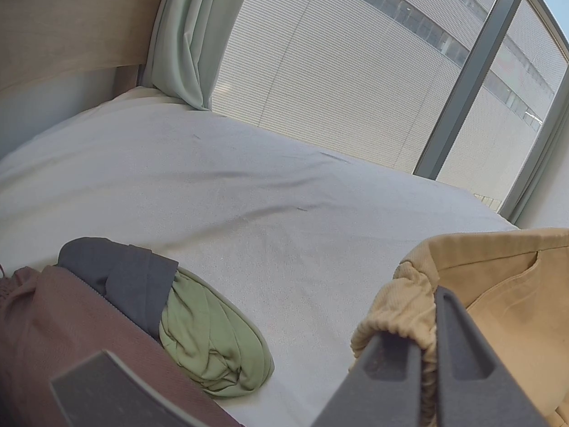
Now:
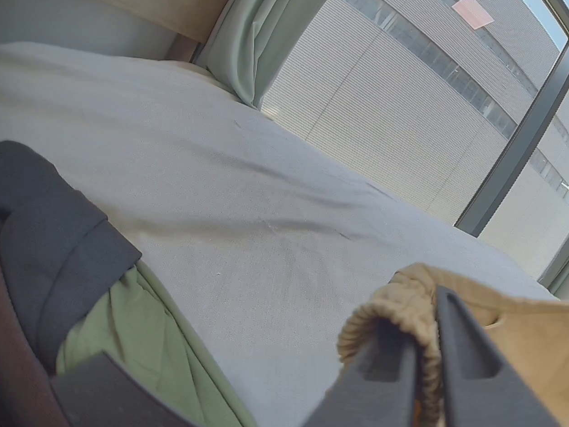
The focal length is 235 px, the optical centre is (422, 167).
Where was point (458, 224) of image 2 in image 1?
[418, 167]
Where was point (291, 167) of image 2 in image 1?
[251, 161]
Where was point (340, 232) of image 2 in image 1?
[299, 206]
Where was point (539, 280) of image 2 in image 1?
[504, 206]
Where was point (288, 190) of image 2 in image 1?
[252, 183]
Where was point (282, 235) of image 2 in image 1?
[255, 222]
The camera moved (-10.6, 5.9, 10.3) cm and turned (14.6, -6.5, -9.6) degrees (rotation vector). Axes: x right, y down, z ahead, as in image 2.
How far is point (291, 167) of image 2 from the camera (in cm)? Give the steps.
Same point in image 1: (251, 161)
Lens distortion: too large to triangulate
Estimated depth ~ 50.8 cm
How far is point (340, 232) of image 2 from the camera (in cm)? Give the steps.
Same point in image 1: (299, 206)
Lens distortion: too large to triangulate
Estimated depth ~ 39.6 cm
